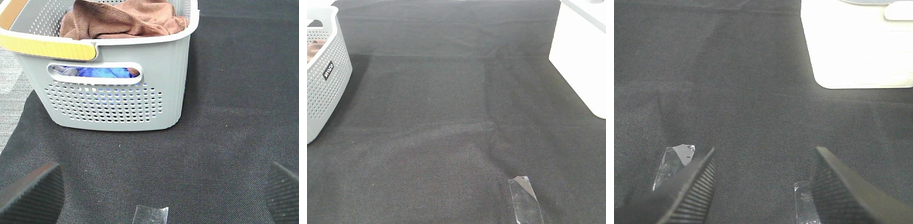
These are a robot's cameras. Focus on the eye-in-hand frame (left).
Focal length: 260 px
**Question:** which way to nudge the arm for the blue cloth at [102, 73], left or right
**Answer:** Easy: left.

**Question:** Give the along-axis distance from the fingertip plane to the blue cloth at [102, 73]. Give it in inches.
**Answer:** The blue cloth at [102, 73] is 10.6 in ahead.

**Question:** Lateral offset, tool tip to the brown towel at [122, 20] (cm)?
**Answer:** Something like 7.3 cm to the left.

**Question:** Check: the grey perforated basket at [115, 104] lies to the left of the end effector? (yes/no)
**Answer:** yes

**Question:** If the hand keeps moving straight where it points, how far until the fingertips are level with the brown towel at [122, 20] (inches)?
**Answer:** About 16.0 in along the axis.

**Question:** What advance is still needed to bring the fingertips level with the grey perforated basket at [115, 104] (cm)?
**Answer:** It's 25.7 cm.

